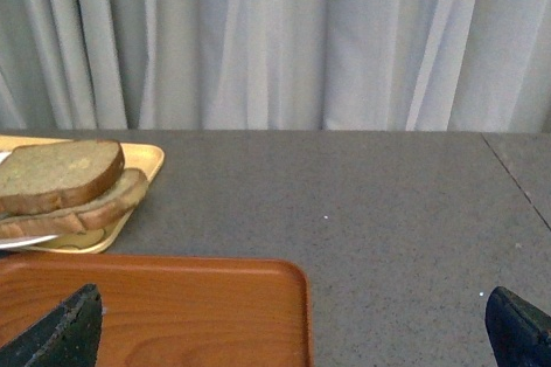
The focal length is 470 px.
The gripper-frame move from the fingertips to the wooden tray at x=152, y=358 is 90 mm left, 223 mm down and 174 mm forward.
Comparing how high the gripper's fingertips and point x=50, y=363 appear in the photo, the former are higher.
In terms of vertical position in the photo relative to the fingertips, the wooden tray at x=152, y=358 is further down.
